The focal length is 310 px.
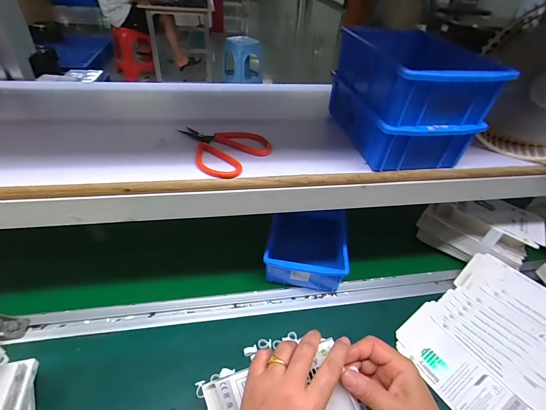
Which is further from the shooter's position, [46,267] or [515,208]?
[46,267]

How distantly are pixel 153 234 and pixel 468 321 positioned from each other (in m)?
0.651

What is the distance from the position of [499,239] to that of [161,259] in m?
0.696

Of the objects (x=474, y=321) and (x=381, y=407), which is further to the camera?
(x=474, y=321)

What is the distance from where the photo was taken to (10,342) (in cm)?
40.8

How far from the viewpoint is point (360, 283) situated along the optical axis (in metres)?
0.530

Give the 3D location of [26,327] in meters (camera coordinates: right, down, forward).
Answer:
(-0.345, 0.172, 0.429)

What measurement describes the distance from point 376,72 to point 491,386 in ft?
1.397

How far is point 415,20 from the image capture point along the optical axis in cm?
94.1

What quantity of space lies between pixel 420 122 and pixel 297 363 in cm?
28.4

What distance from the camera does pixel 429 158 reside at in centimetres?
38.3

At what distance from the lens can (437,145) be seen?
36.9cm

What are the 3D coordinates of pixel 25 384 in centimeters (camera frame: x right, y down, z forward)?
(-26.7, 19.3, 33.1)

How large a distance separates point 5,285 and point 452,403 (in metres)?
0.793

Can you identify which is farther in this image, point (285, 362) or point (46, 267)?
point (46, 267)

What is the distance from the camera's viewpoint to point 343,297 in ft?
1.663

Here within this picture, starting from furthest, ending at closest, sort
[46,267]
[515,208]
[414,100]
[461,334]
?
1. [46,267]
2. [515,208]
3. [461,334]
4. [414,100]

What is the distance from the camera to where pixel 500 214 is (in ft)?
1.787

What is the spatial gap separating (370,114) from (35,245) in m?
0.702

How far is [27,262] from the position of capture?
0.632 m

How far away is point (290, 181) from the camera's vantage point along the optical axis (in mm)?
366

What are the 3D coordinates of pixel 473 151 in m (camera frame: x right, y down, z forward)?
(0.309, -0.082, 0.474)

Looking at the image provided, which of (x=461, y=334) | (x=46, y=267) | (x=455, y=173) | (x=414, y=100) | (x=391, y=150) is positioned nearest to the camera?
(x=414, y=100)
